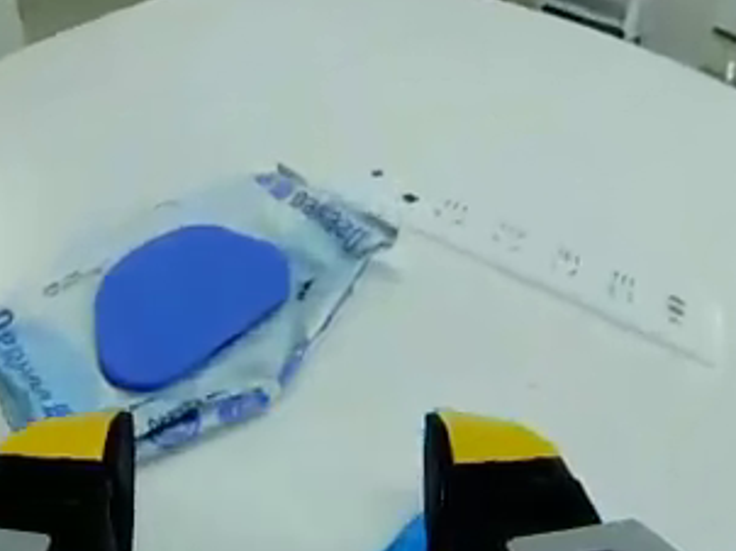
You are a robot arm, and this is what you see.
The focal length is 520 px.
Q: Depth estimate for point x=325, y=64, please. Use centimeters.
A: 49.6 centimeters
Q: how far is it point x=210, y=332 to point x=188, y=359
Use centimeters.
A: 1.8 centimeters
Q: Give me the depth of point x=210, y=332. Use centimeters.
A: 24.2 centimeters
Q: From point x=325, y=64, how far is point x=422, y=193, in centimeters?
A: 22.5 centimeters
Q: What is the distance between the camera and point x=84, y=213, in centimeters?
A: 30.2 centimeters
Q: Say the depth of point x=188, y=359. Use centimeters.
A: 23.1 centimeters
